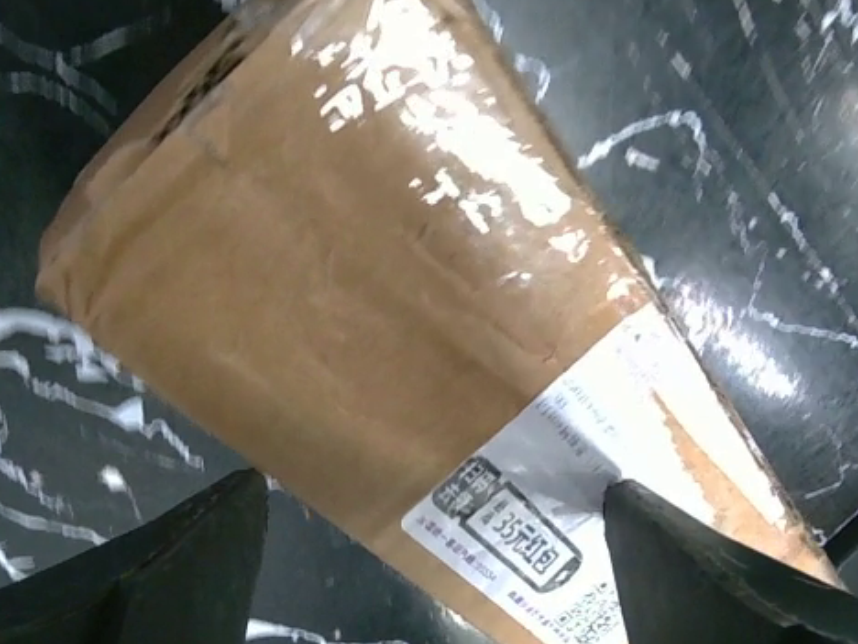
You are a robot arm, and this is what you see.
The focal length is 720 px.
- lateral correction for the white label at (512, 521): right
